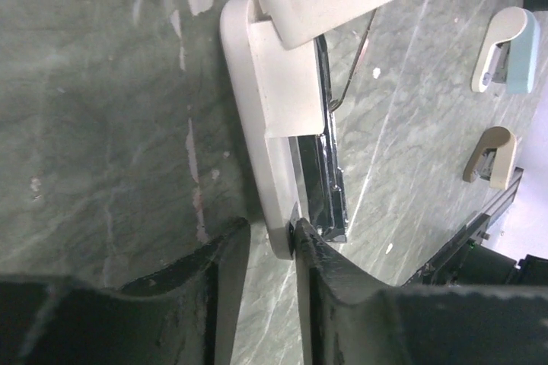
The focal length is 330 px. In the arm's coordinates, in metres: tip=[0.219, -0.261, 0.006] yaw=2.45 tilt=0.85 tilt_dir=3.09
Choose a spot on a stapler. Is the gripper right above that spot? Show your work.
Stapler: at (506, 62)
Going straight down, the gripper lands at: (254, 215)
Error right in the image ≈ 0.249 m
Error up in the image ≈ 0.061 m
Image right, in the arm's axes = (cos(yaw), sin(yaw)) = (cos(2.45), sin(2.45)) = (-0.770, 0.638)
Image up, in the arm's axes = (-sin(yaw), cos(yaw)) = (-0.638, -0.770)
Move = error right * image right + error up * image up = 0.249 * (-0.770, 0.638) + 0.061 * (-0.638, -0.770) = (-0.231, 0.112) m
Target = tip + move = (0.219, -0.261) + (-0.231, 0.112) = (-0.012, -0.149) m
Length of the move = sqrt((-0.231)^2 + 0.112^2) = 0.257 m
Lined up (within 0.02 m)? 0.257 >= 0.02, so no
